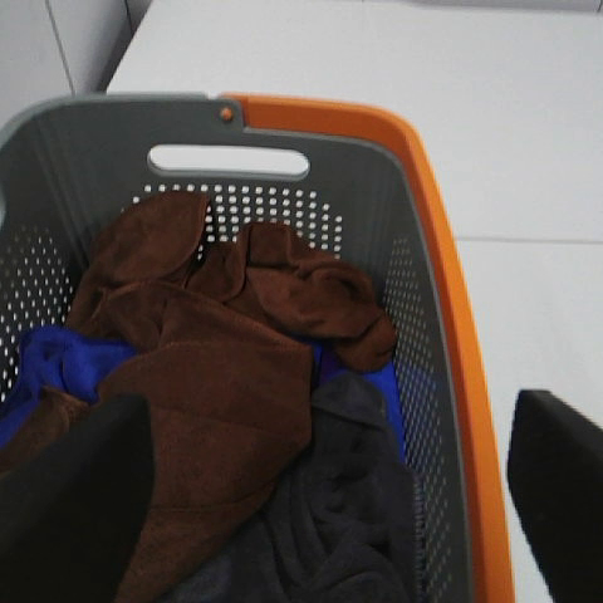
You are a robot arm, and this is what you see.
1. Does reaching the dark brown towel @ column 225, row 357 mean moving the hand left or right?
Left
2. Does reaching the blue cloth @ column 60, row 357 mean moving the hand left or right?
Left
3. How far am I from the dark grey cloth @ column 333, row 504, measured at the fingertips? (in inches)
8.9 inches
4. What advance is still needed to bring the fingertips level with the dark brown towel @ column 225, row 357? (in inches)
8.8 inches
